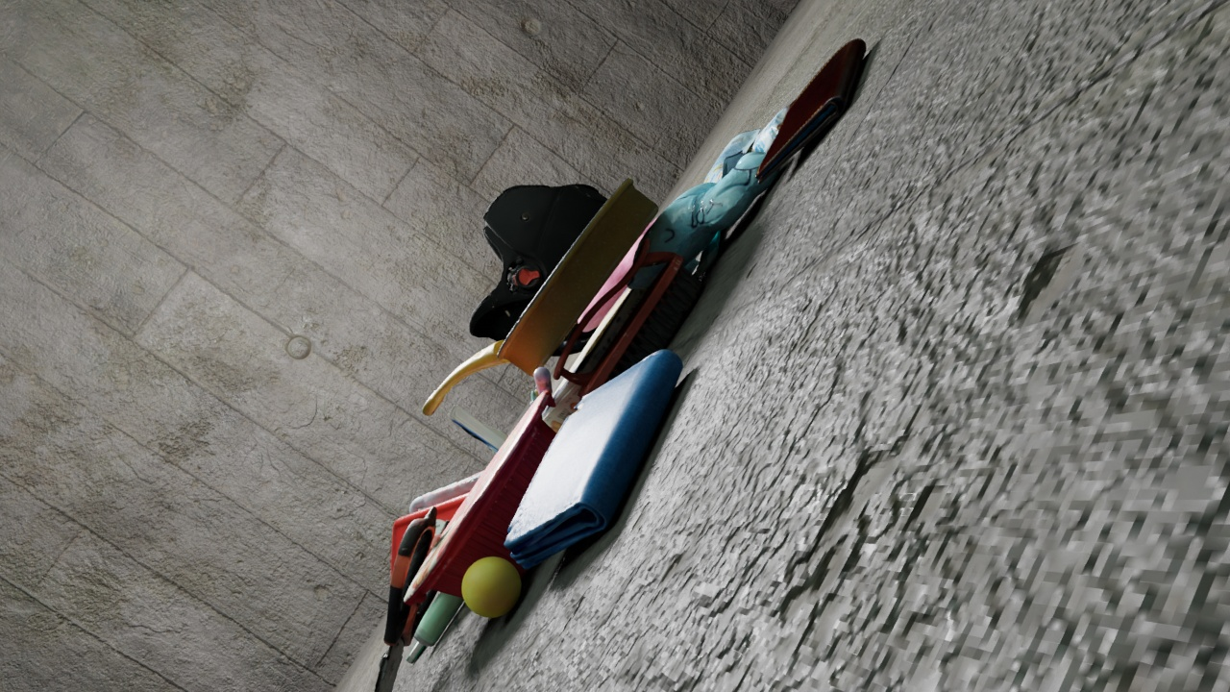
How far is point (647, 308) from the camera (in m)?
0.70
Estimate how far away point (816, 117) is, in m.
0.70
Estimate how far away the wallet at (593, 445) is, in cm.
54.8
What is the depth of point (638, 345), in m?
0.86
